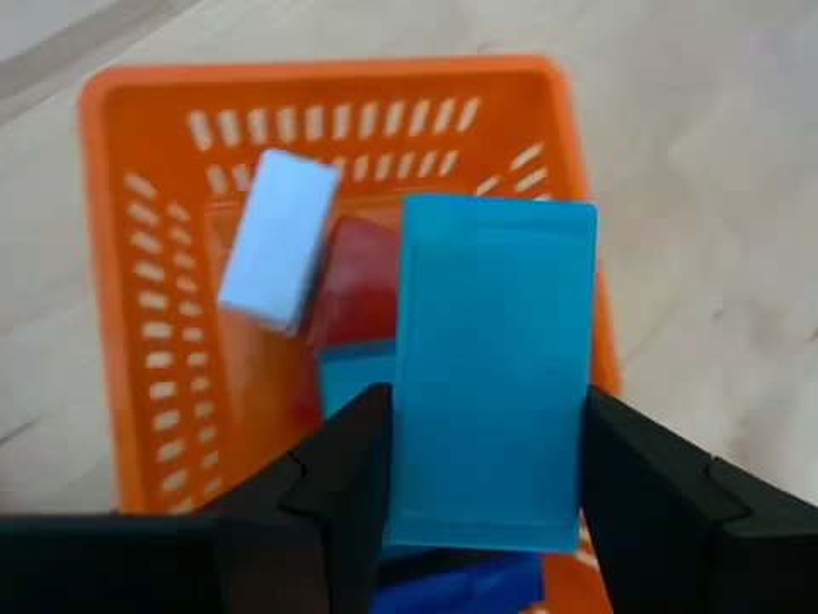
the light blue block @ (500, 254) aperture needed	0.033 m
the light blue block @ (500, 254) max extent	0.060 m
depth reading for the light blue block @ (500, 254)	0.094 m
